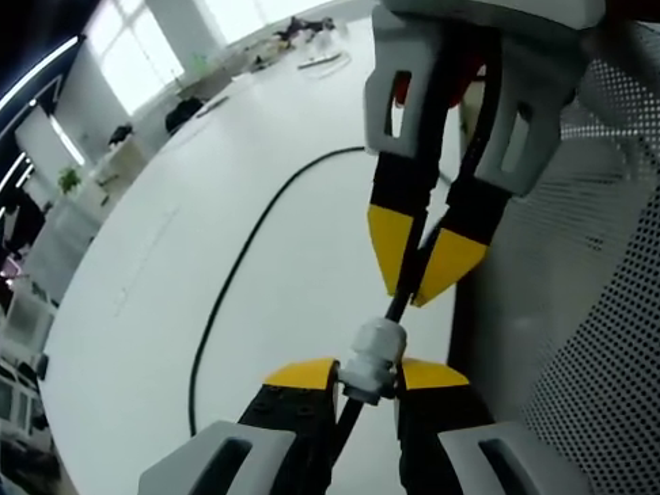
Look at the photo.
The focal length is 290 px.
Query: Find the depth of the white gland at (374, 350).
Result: Approximately 3.9in.
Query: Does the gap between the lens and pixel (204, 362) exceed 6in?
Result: Yes.
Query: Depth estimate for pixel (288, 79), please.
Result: Approximately 34.4in.
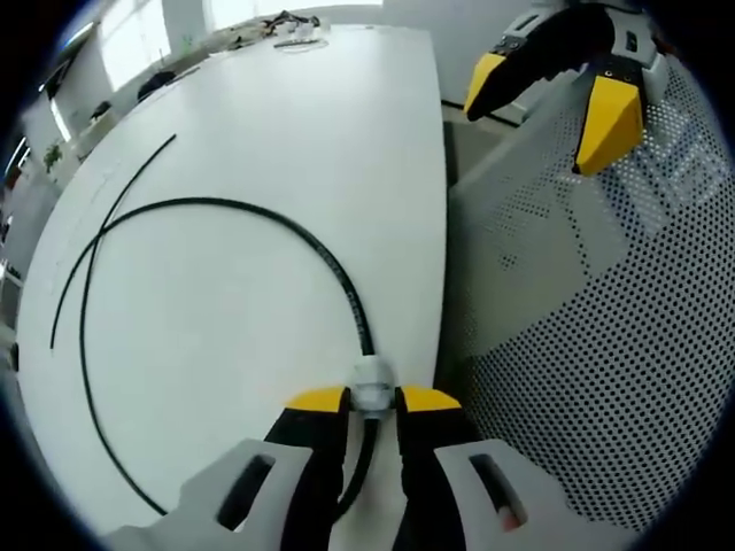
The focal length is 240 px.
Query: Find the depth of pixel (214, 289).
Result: Approximately 5.5in.
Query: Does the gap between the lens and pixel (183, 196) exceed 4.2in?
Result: Yes.
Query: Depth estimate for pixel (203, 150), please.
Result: Approximately 8.3in.
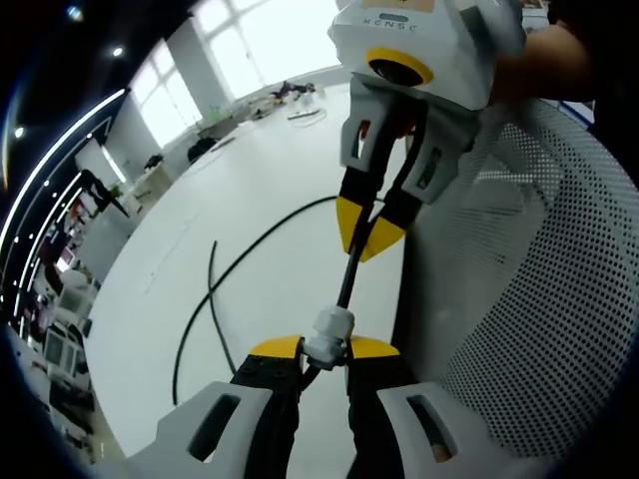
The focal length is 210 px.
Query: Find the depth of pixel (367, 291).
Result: Approximately 10.0in.
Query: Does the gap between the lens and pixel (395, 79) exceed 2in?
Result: Yes.
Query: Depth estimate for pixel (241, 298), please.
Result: Approximately 12.0in.
